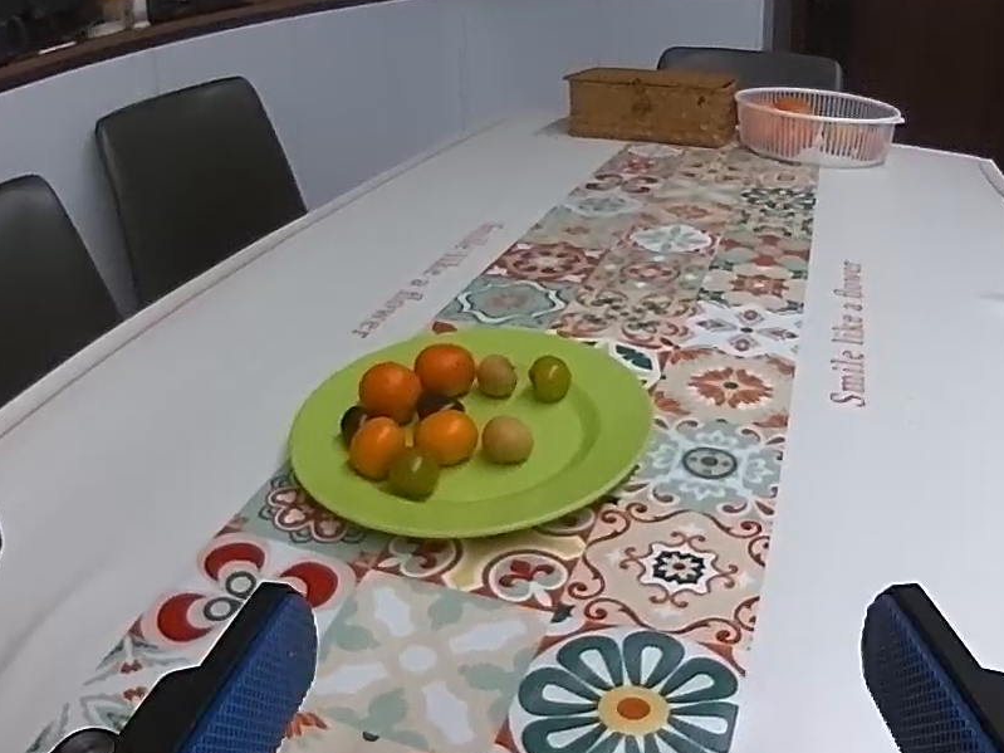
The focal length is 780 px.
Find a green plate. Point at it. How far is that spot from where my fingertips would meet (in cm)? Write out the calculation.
Where the fingertips would meet: pixel (596, 583), depth ≈ 12.9 cm
Green plate: pixel (588, 438), depth ≈ 46.1 cm
Ahead = object depth − fingertip depth = 46.1 − 12.9 = 33.2 cm
Right of the fingertips ≈ -0.2 cm
Down from the fingertips ≈ 0.4 cm
Total distance = √(ahead² + right² + down²) = √(33.2² + (-0.2)² + 0.4²) = 33.2 cm
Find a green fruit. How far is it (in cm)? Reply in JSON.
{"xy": [547, 375], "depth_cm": 49.4}
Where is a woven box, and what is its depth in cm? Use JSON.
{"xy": [616, 103], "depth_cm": 115.3}
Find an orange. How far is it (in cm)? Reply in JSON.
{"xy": [386, 392], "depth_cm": 45.9}
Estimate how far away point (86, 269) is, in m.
0.892
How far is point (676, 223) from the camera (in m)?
0.824
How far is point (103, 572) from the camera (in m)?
0.360
